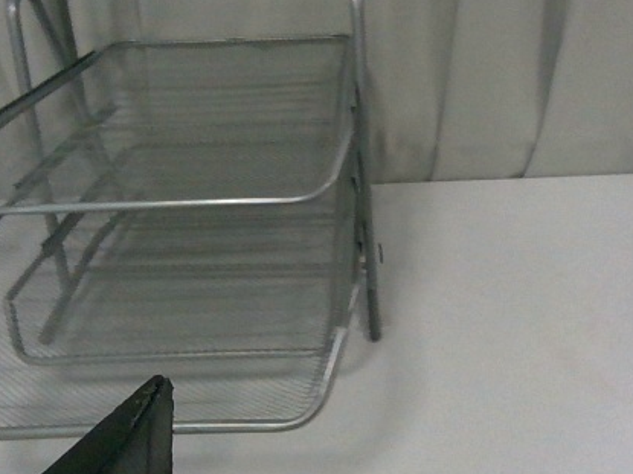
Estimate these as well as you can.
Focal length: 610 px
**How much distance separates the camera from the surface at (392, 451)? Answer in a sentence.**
It's about 40.9 cm away.

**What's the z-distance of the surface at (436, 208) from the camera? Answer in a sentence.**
It's about 70.5 cm away.

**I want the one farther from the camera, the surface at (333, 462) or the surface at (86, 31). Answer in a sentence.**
The surface at (86, 31) sits farther back.

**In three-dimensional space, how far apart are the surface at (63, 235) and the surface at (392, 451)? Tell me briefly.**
Looks like 36.0 cm.

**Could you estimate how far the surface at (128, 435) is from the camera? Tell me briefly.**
8.3 cm.

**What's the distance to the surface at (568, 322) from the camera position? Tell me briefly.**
Looks like 51.7 cm.

